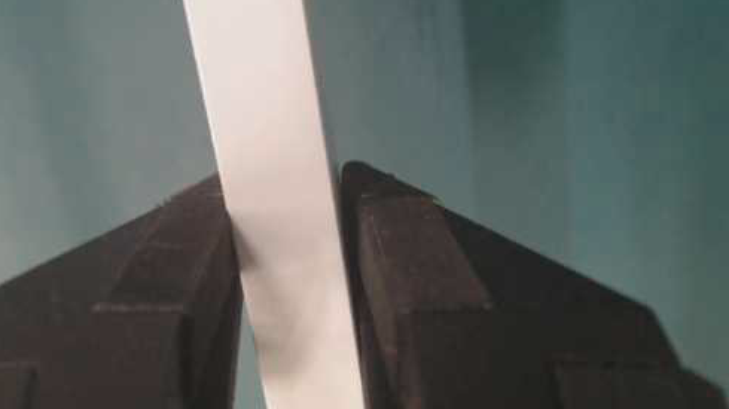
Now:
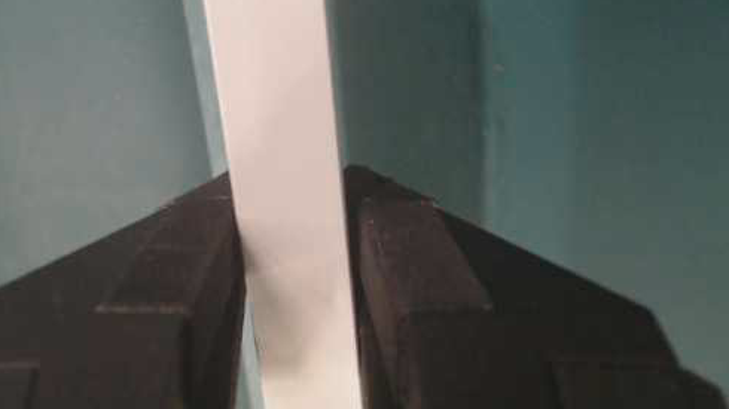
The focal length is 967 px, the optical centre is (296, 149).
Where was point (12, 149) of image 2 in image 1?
[75, 10]
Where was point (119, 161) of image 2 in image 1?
[152, 17]
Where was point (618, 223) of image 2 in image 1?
[514, 51]
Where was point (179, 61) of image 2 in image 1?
out of view
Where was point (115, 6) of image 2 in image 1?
out of view
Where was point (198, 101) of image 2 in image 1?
out of view
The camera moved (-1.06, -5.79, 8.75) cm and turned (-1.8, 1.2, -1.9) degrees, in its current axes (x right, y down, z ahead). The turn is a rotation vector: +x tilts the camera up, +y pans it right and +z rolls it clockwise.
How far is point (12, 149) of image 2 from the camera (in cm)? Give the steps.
In image 1: (75, 10)
Lens distortion: small
Corrected for the turn = (75, 10) rotated by (1.8, -1.2, 1.9) degrees = (58, -30)
Disparity in y = -30 - 149 = -179 px
Pixels from centre = -30 - 149 = -179 px
Depth = (focal length * move down - pixels from centre * move ahead) / disparity = (967 * (-5.79) - (-179) * 8.75) / (-179) = (-5598.93 - (-1566.25)) / (-179) = -4032.68 / (-179) = 22.5 cm
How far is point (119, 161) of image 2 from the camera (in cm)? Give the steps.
In image 1: (152, 17)
Lens distortion: small
Corrected for the turn = (152, 17) rotated by (1.8, -1.2, 1.9) degrees = (135, -20)
Disparity in y = -20 - 161 = -181 px
Pixels from centre = -20 - 149 = -169 px
Depth = (focal length * move down - pixels from centre * move ahead) / disparity = (967 * (-5.79) - (-169) * 8.75) / (-181) = (-5598.93 - (-1478.75)) / (-181) = -4120.18 / (-181) = 22.8 cm
